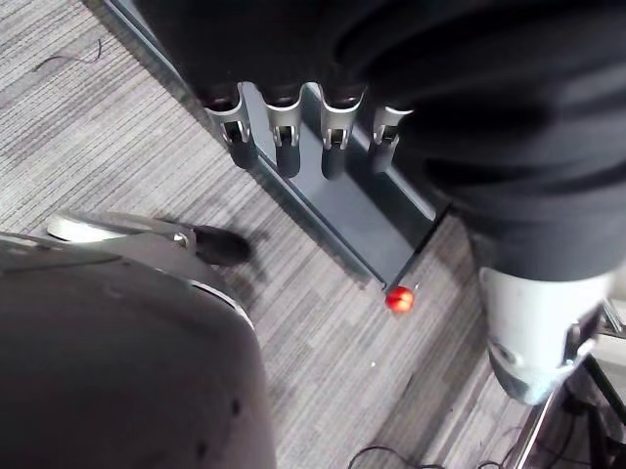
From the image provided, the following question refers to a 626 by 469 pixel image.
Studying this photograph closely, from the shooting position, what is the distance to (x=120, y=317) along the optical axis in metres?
0.11

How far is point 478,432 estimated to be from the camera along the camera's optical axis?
80.7 cm

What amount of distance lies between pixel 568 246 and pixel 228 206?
54.6 centimetres

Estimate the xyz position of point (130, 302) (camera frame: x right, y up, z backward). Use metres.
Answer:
(-0.080, -0.024, -0.124)

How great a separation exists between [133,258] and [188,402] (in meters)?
0.14

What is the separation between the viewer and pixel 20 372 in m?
0.07

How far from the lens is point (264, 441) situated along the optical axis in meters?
0.14

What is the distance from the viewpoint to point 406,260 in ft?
1.83

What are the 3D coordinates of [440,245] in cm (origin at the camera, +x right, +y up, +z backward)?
(30.5, -0.5, -77.6)

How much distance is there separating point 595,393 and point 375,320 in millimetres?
967

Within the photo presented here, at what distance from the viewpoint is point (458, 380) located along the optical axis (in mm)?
783

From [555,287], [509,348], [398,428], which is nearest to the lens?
[555,287]

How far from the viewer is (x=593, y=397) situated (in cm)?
103.5

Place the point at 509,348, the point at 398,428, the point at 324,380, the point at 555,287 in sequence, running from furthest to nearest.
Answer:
1. the point at 398,428
2. the point at 324,380
3. the point at 509,348
4. the point at 555,287

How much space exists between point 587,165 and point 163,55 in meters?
0.51

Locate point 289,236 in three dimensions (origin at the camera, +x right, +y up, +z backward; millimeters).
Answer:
(-69, 14, -613)

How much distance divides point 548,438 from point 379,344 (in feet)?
2.38

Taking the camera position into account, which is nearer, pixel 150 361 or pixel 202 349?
pixel 150 361

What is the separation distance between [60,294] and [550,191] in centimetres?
15.2

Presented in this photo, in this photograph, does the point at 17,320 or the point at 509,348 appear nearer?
the point at 17,320

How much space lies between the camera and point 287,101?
0.386ft

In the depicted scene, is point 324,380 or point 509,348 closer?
point 509,348

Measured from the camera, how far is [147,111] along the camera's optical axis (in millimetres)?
508
